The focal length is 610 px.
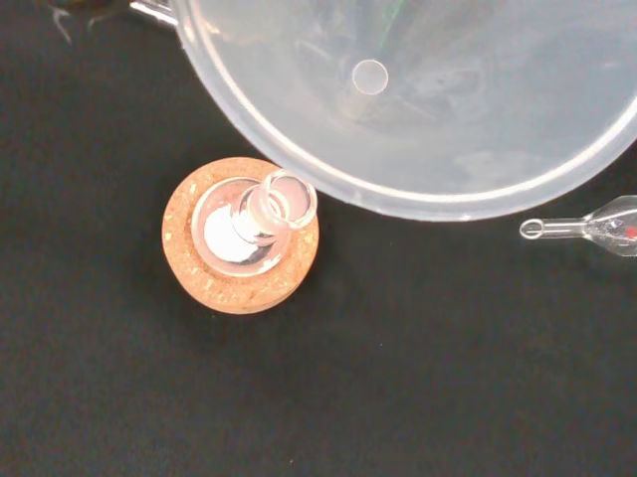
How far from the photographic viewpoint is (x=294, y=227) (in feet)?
0.83

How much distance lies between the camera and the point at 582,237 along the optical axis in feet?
1.18

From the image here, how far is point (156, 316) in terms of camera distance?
1.039ft

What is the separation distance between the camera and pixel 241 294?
0.30 meters

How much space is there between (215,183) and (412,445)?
0.561 ft

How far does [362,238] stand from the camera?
342 millimetres

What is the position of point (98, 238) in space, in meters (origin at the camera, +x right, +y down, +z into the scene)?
(-0.117, 0.000, 0.321)

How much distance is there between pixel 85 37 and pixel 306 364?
0.22m

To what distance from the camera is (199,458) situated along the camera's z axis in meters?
0.30

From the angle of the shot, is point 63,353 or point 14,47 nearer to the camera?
point 63,353

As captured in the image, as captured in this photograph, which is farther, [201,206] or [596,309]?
[596,309]

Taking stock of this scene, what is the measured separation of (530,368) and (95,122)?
0.28 m

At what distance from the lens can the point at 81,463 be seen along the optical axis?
0.971 ft

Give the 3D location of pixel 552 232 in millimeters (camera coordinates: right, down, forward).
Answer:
(136, -4, 359)

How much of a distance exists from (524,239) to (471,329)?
0.06 metres

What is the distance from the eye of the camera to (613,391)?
13.52 inches

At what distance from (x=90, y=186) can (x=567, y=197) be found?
27.4 centimetres

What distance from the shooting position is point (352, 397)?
322mm

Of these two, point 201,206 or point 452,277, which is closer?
point 201,206

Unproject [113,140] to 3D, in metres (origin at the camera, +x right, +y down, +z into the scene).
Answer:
(-0.113, -0.054, 0.335)

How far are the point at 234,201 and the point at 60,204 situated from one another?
3.72 inches
